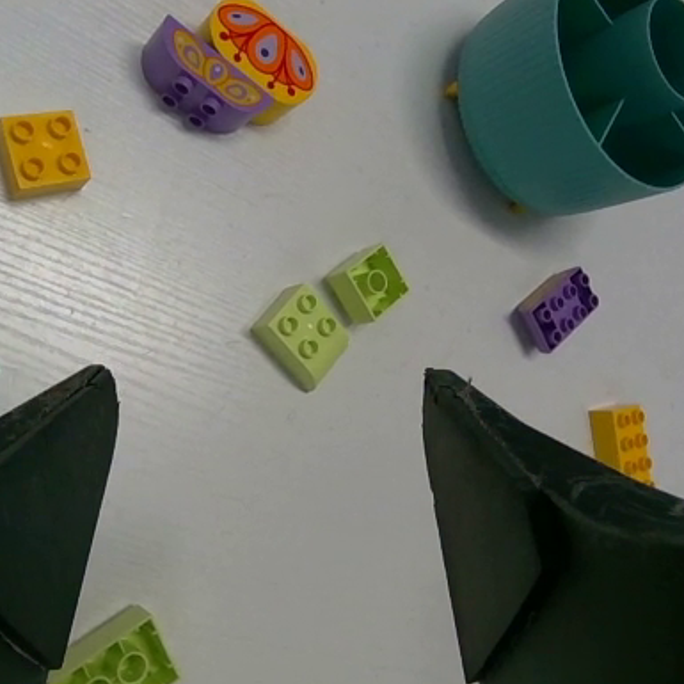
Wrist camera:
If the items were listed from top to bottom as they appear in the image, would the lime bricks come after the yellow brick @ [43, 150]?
Yes.

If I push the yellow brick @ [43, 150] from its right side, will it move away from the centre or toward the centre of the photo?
Away from the centre.

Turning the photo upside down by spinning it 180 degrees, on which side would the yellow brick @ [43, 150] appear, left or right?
Right.

